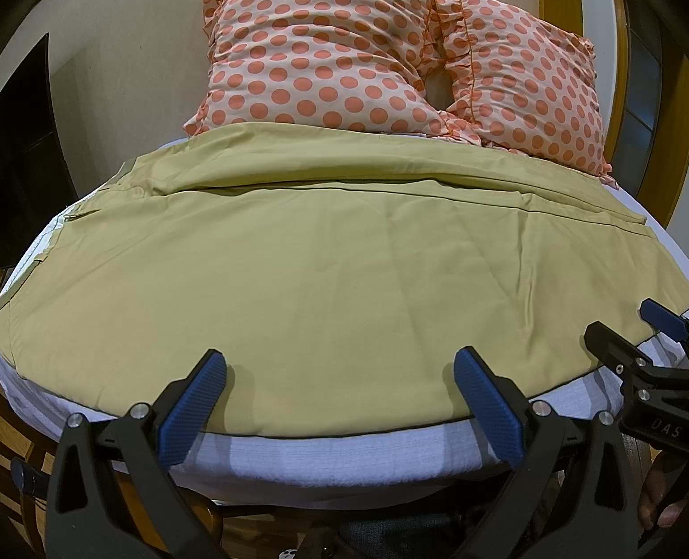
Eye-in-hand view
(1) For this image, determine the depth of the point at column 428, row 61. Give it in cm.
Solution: 40.7 cm
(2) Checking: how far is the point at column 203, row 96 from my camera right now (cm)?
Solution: 46.9 cm
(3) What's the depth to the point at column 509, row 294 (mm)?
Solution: 142 mm
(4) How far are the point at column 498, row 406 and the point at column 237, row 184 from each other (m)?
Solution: 0.257 m
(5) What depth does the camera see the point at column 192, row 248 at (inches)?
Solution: 6.6 in
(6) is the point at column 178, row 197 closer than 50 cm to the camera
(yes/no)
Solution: yes
